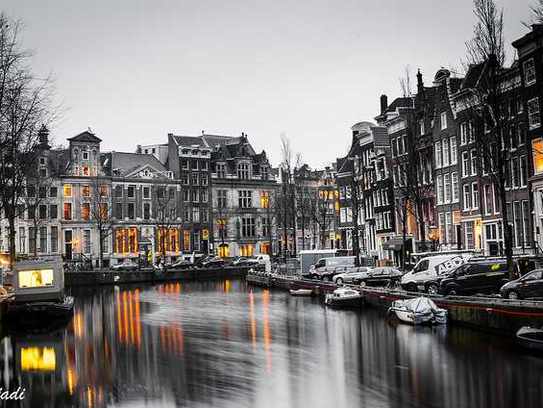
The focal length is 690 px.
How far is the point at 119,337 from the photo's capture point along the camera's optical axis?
40.2 metres

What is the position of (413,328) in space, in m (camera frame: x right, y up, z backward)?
(7.73, -6.76, -37.37)

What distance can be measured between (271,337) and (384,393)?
15.2 metres

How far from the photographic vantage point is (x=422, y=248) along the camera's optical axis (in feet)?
191

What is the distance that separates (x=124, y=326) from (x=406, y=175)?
29779 mm

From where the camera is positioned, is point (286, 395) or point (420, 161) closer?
point (286, 395)

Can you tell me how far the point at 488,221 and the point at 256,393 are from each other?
41.1 metres

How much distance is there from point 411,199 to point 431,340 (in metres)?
34.8

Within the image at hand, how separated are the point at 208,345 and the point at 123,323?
13230 millimetres

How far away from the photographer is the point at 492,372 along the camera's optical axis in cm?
2553

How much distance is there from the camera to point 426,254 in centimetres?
5265

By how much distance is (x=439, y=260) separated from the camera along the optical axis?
4643 cm

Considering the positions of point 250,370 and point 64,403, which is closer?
point 64,403

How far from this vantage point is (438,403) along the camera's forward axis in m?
21.9

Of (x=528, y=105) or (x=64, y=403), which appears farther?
(x=528, y=105)

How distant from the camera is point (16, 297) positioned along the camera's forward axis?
1725 inches

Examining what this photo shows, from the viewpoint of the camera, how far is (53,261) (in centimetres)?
4570

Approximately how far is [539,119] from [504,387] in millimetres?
32471

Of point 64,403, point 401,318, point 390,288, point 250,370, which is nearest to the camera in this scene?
point 64,403

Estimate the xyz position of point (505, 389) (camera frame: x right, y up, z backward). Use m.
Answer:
(7.88, -6.24, -23.20)

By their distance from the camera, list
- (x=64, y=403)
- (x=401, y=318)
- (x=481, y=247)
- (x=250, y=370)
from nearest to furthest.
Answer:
(x=64, y=403), (x=250, y=370), (x=401, y=318), (x=481, y=247)

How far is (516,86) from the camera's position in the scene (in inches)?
2156

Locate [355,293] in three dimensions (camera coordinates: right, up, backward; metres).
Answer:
(6.03, -6.48, -49.62)
